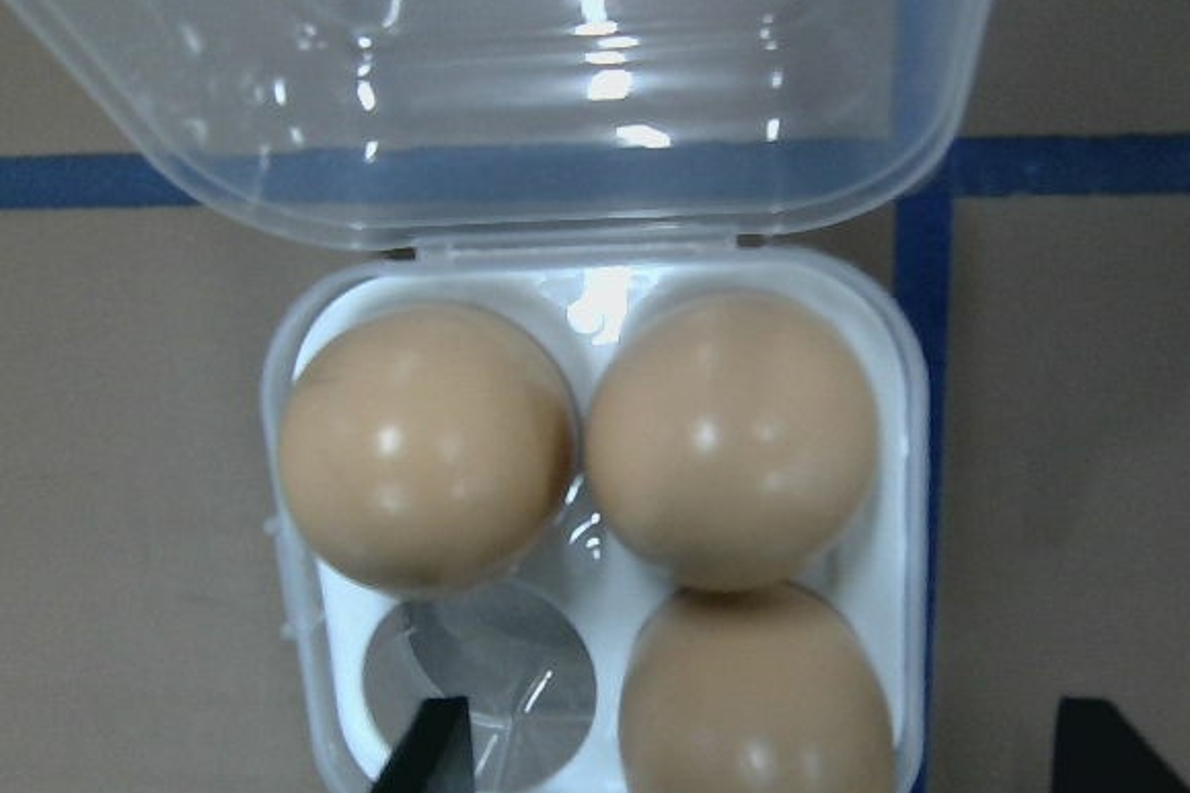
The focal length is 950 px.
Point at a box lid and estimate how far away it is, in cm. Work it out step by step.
Pixel: (344, 83)
Edges: (87, 84), (967, 84)
Size in pixels = 967 - 87 = 880 px
Actual size ≈ 15.9 cm
Depth = focal length · actual size / size in pixels = 950 · 15.9 / 880 = 17.2 cm
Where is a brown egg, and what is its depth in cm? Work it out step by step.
Pixel: (426, 438)
Edges: (283, 479), (571, 421)
Size in pixels = √((571 - 283)² + (479 - 421)²) = 294 px
Actual size ≈ 4.0 cm
Depth = focal length · actual size / size in pixels = 950 · 4.0 / 294 = 12.9 cm
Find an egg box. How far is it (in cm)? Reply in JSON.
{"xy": [560, 109], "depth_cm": 17.0}
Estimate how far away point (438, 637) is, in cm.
17.1
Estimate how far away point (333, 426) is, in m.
0.124
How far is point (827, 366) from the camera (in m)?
0.129
